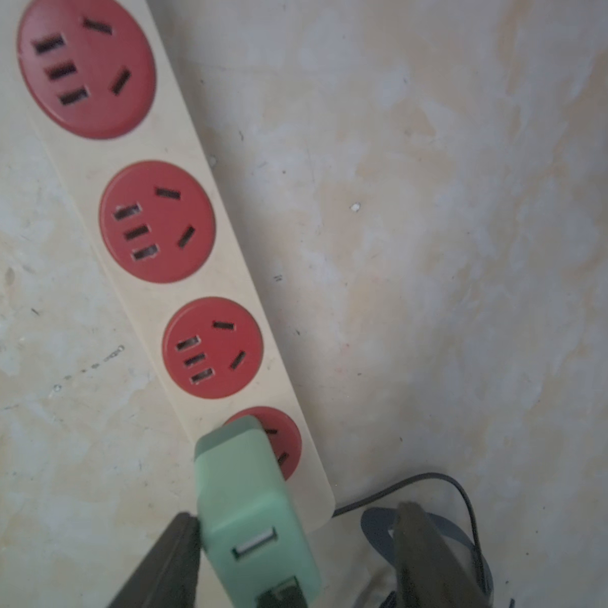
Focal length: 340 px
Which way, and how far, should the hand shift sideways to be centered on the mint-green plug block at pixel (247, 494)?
0.010 meters to the left or so.
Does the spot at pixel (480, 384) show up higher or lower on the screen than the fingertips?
In the camera image, the spot at pixel (480, 384) appears higher than the fingertips.
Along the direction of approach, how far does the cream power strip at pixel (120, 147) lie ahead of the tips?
Something like 0.056 meters.
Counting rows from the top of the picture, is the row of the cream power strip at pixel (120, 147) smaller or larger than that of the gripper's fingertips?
The row number is smaller for the cream power strip at pixel (120, 147).
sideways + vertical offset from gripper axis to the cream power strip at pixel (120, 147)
The alignment correction needed for the cream power strip at pixel (120, 147) in gripper coordinates is 0.052 meters to the left and 0.086 meters up.
